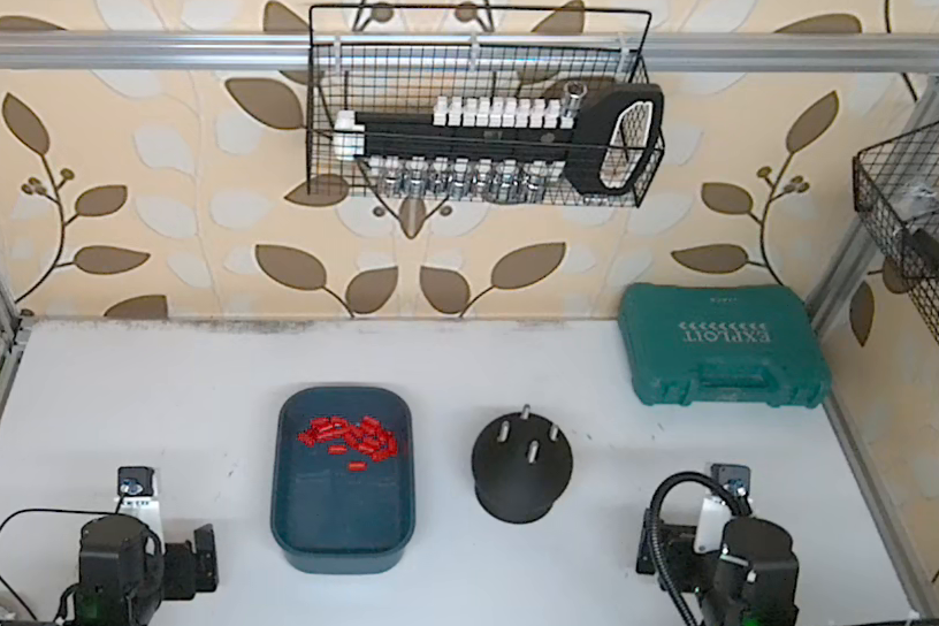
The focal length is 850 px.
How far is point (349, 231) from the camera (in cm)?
114.8
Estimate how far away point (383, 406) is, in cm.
106.3
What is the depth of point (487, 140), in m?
0.856
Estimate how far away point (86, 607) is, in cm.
74.8
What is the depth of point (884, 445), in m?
1.138
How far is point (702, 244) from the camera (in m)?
1.159
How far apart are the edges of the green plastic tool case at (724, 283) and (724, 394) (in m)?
0.164
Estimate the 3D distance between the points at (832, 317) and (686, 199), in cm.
31.5
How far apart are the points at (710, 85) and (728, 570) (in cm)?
58.1
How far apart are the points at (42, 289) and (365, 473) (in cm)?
56.5
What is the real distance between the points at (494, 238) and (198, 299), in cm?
43.3
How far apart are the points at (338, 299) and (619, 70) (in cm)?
49.0
